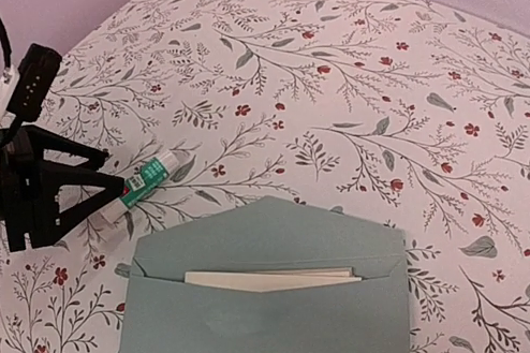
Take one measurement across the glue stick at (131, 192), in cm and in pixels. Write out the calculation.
Physical size ≈ 9.2 cm
Opposite edges: (103, 217), (174, 156)
Apparent size = √((174 − 103)² + (217 − 156)²) = 94 px
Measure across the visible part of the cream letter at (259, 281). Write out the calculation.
Physical size ≈ 11.8 cm
Opposite edges: (186, 281), (345, 283)
Apparent size = √((345 − 186)² + (283 − 281)²) = 159 px
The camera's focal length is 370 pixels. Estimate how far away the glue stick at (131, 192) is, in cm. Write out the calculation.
Distance from the camera = focal length × physical size ÷ apparent size = 370 × 9.2 ÷ 94 = 36.2 cm
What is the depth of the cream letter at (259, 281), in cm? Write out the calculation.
Distance from the camera = focal length × physical size ÷ apparent size = 370 × 11.8 ÷ 159 = 27.5 cm
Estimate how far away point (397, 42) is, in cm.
35.6
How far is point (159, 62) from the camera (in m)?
0.454
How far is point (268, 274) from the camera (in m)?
0.270
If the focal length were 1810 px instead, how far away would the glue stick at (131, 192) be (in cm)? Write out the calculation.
Distance from the camera = focal length × physical size ÷ apparent size = 1810 × 9.2 ÷ 94 = 177.1 cm
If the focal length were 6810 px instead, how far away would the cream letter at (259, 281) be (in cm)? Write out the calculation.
Distance from the camera = focal length × physical size ÷ apparent size = 6810 × 11.8 ÷ 159 = 505.4 cm
